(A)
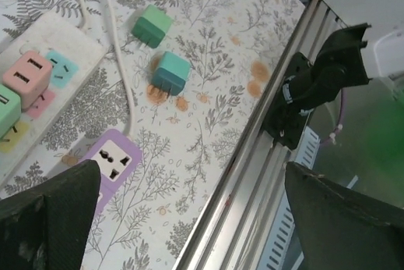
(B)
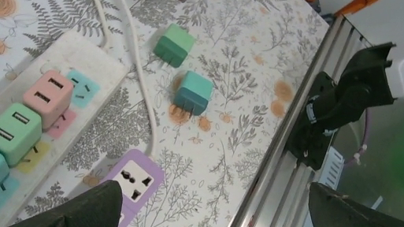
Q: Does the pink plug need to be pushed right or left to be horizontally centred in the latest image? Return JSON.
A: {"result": "right"}
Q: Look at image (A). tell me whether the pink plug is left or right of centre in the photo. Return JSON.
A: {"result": "left"}
